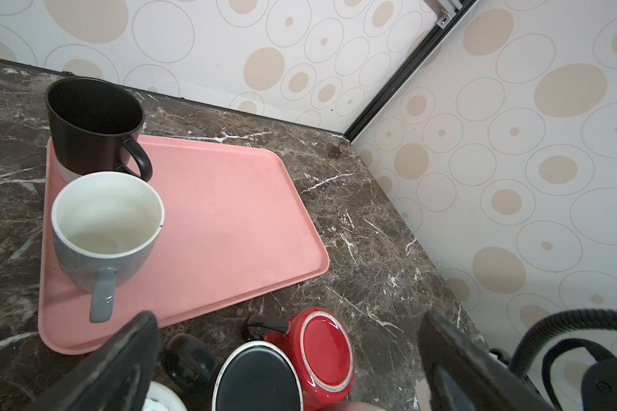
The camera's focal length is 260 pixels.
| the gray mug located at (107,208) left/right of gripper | left |
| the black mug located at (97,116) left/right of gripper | left |
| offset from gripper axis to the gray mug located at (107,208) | left: 18.1 cm; down: 5.6 cm |
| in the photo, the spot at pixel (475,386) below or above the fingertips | below |
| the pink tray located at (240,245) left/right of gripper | left |
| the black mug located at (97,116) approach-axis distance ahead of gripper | 25.7 cm |
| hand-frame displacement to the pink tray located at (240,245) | left: 7.1 cm; down: 17.4 cm; forward: 24.6 cm |
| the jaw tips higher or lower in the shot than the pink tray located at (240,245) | lower |
